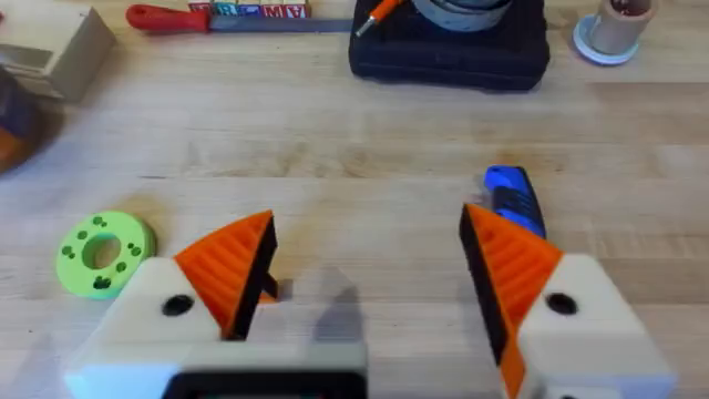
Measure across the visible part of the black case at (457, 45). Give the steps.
Physical span: about 22.3 cm
Edge pixels: (350, 45), (547, 45)
Span in pixels = 547 - 350 = 197 px
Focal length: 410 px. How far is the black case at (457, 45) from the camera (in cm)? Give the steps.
Distance = focal length * physical span / span in pixels = 410 * 22.3 / 197 = 46.4 cm
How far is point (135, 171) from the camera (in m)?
0.460
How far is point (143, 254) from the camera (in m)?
0.399
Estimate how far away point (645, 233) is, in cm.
43.0
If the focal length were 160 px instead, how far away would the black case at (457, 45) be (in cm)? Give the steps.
Distance = focal length * physical span / span in pixels = 160 * 22.3 / 197 = 18.1 cm
